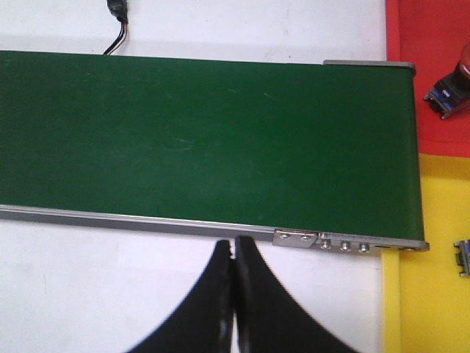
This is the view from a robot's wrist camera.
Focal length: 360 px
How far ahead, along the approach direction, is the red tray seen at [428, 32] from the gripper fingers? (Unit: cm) 34.2cm.
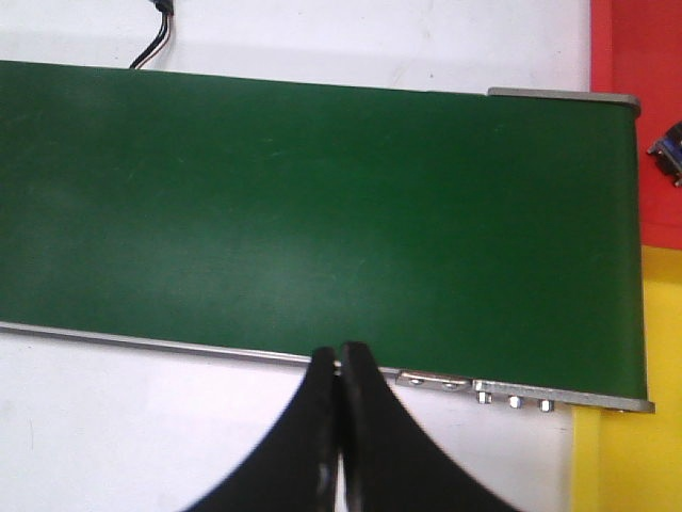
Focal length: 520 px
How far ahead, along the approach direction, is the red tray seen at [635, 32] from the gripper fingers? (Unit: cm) 30.3cm.
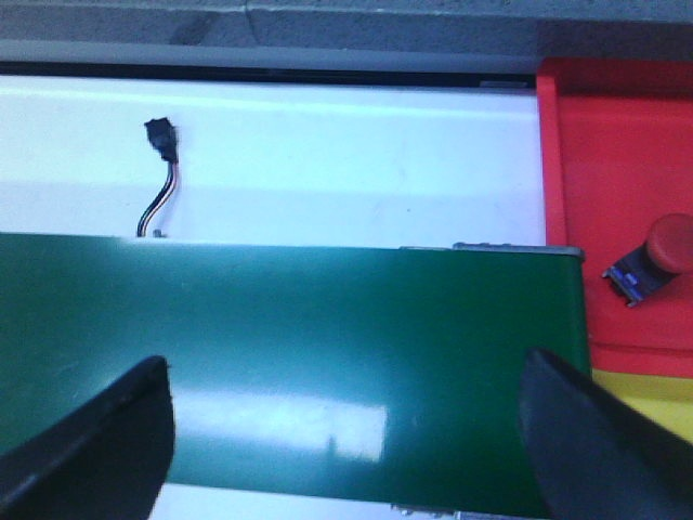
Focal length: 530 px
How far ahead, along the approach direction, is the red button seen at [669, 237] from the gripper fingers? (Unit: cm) 20.2cm.
